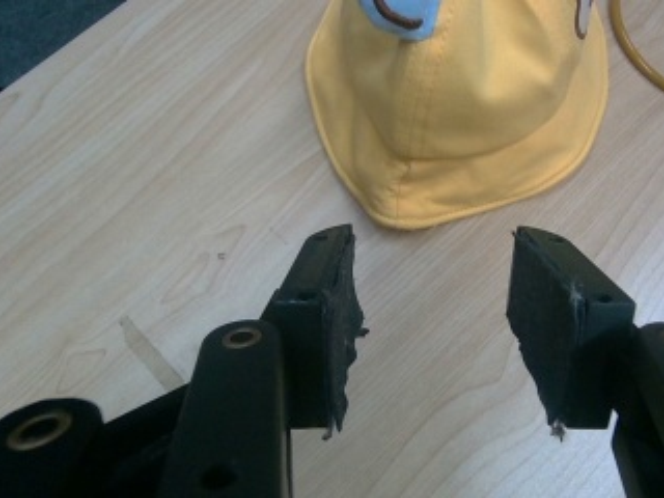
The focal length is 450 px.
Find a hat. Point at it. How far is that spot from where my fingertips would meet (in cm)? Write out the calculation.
Where the fingertips would meet: at (430, 279), depth: about 11.4 cm
Hat: at (461, 115), depth: about 19.9 cm
Forward = object depth - fingertip depth = 19.9 - 11.4 = 8.5 cm
Right of the fingertips: about 2.1 cm
Down from the fingertips: about -6.7 cm
Straight-line distance = sqrt(forward^2 + right^2 + down^2) = sqrt(8.5^2 + 2.1^2 + (-6.7)^2) = 11.0 cm
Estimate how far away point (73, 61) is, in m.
0.309
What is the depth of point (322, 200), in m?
0.265
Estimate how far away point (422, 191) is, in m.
0.237
